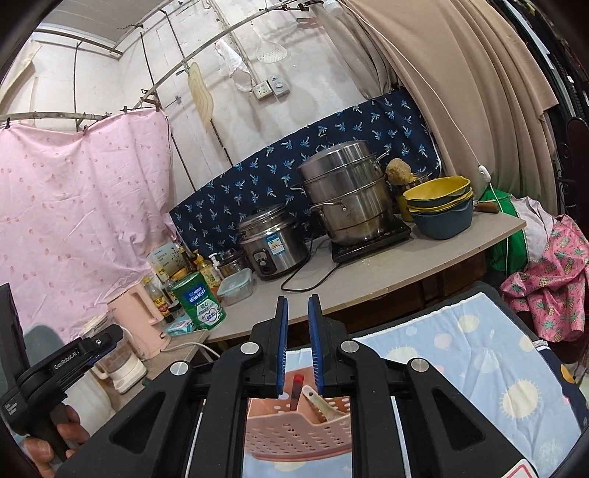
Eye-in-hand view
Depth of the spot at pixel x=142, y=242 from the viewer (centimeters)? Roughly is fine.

approximately 99 centimeters

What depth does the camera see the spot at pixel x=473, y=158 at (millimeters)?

approximately 726 millimeters

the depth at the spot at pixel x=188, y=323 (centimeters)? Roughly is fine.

approximately 75 centimeters

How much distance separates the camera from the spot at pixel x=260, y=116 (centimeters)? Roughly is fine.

approximately 107 centimeters

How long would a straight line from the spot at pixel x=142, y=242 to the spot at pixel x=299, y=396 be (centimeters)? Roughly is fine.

approximately 111 centimeters

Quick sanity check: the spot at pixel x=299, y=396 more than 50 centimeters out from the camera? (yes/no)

no

